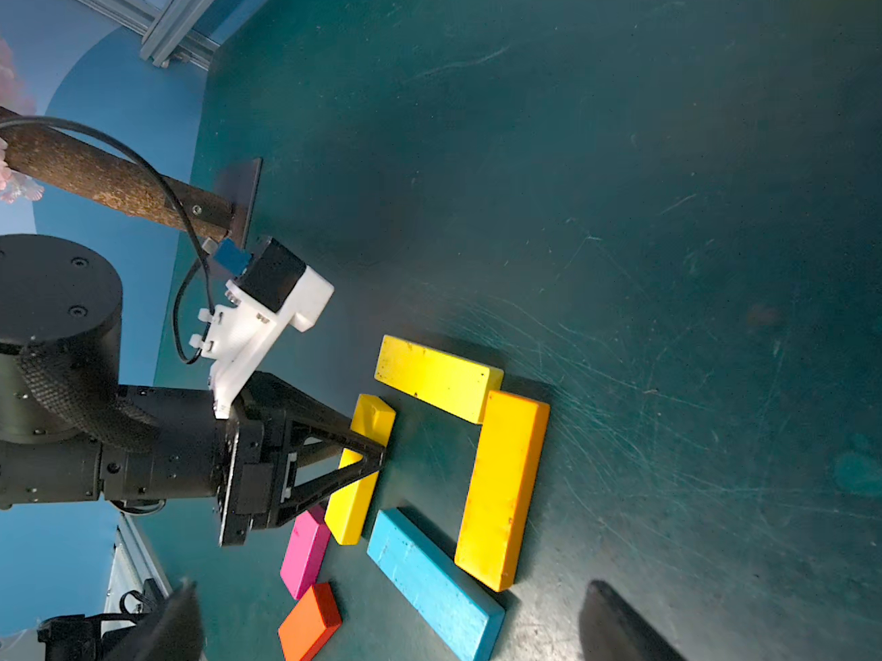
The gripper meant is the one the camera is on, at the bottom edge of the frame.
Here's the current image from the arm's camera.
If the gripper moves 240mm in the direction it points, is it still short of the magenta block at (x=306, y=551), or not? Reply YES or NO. NO
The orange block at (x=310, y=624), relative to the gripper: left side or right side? Looks like left.
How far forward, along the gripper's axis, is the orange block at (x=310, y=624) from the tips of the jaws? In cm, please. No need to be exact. Something like 15cm.
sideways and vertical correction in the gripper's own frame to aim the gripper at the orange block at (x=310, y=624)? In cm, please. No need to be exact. To center the orange block at (x=310, y=624) on the tool axis, the gripper moves 5cm to the left and 21cm down.
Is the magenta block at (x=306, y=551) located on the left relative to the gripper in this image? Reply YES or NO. YES
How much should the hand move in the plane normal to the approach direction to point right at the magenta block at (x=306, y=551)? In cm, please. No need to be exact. Move the gripper 6cm to the left and 18cm down.
